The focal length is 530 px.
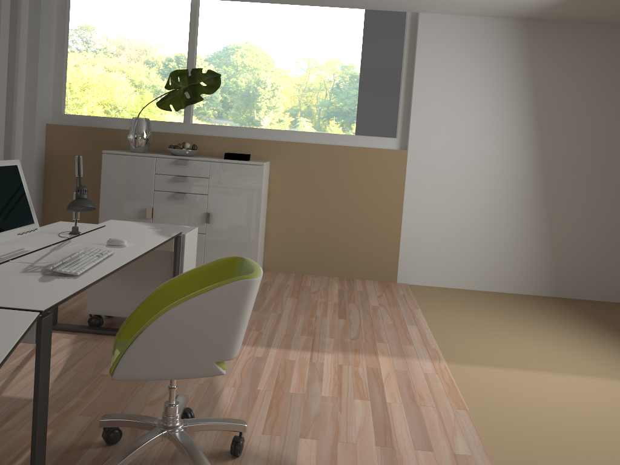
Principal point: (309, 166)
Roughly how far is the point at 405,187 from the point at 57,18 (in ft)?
12.8

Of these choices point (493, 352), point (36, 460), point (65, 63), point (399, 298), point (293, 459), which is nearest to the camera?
point (36, 460)

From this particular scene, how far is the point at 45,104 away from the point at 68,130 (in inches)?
13.2

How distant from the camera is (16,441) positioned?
2.22m

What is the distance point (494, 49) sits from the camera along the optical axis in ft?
16.7

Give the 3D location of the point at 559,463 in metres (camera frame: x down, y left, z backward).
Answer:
(1.31, -1.10, -2.35)

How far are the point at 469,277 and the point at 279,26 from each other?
309 centimetres

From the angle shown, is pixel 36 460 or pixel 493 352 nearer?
pixel 36 460

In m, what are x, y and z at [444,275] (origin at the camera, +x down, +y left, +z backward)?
(1.06, -1.32, -5.21)

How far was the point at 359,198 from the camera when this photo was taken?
522 cm

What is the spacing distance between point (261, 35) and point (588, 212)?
11.8 ft

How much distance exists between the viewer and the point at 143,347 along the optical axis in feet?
6.31

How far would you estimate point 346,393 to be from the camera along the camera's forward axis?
9.36 feet

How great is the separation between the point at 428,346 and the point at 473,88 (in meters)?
2.58

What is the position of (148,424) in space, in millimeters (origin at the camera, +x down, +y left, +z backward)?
(1040, 650, -2147)

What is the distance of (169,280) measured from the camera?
2.26 metres

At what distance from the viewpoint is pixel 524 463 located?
2.33m

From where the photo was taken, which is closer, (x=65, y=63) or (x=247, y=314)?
(x=247, y=314)

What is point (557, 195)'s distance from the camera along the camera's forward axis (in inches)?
201

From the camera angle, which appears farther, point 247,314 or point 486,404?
point 486,404

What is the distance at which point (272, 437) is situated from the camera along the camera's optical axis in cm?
238

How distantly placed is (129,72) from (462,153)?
3.41 meters

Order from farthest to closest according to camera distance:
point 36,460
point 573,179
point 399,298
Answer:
point 573,179 → point 399,298 → point 36,460
